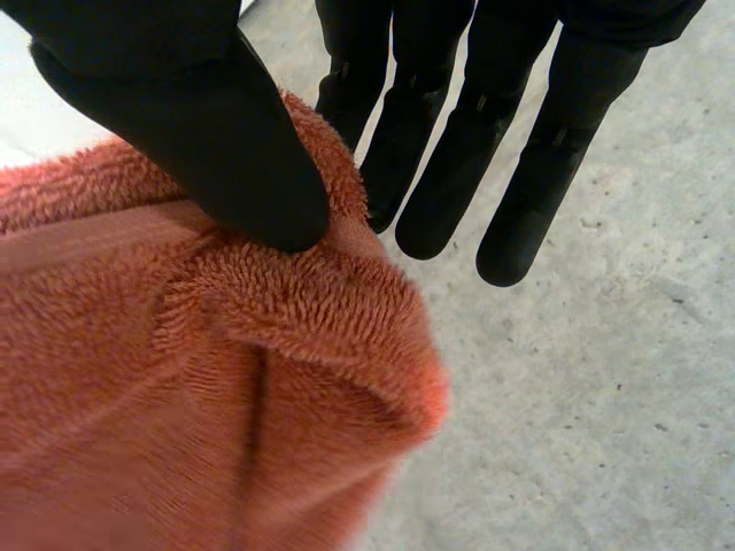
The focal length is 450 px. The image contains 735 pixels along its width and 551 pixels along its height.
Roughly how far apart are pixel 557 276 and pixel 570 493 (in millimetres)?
258

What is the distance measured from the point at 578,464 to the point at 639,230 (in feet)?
0.964

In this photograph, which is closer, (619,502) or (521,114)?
(619,502)

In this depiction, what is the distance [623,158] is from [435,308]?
0.312 meters

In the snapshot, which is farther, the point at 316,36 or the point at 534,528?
the point at 316,36

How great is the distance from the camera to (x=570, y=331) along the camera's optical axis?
0.560 m

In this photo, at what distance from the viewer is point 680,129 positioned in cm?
56.8

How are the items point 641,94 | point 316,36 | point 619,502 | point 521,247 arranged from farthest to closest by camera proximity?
point 316,36, point 641,94, point 619,502, point 521,247

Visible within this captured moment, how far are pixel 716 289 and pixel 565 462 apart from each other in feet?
0.866

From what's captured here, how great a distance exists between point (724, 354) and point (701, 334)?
1.13 inches

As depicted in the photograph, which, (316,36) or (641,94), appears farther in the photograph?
(316,36)

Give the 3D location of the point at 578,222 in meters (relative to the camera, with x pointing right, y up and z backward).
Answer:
(0.279, 0.065, -0.586)

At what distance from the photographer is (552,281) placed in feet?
1.905

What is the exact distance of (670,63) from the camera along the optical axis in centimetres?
59.2

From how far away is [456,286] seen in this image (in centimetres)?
62.3

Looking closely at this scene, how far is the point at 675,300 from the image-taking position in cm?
52.7

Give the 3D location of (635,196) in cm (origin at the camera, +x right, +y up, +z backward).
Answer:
(34.5, 9.5, -56.9)

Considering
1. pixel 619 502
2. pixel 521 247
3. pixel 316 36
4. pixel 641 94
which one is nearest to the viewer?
pixel 521 247

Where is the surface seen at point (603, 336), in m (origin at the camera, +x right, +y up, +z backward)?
(0.291, -0.079, -0.545)

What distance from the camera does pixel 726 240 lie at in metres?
0.524

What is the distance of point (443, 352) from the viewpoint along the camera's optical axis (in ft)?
2.000

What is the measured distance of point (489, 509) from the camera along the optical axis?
1.788 ft

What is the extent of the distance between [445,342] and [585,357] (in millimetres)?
172
